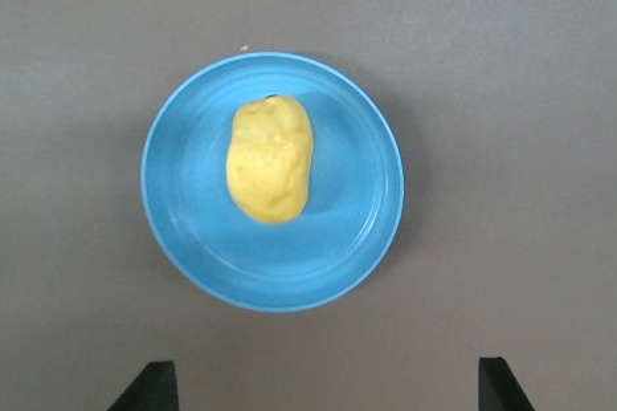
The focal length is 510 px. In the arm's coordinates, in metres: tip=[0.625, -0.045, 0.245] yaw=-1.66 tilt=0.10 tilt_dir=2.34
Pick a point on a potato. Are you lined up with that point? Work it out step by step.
Potato: at (269, 161)
Where the gripper would land: (364, 201)
Offset right in the image ≈ -0.064 m
Offset up in the image ≈ 0.037 m
Image right, in the arm's axes = (cos(yaw), sin(yaw)) = (cos(-1.66), sin(-1.66)) = (-0.089, -0.996)
Image up, in the arm's axes = (-sin(yaw), cos(yaw)) = (0.996, -0.089)
Move = offset right × image right + offset up × image up = -0.064 × (-0.089, -0.996) + 0.037 × (0.996, -0.089) = (0.043, 0.060) m
New position = tip + move = (0.625, -0.045) + (0.043, 0.060) = (0.668, 0.015) m
Length of the move = √(0.043² + 0.060²) = 0.074 m
Lined up (within 0.02 m)? 0.074 ≥ 0.02, so no
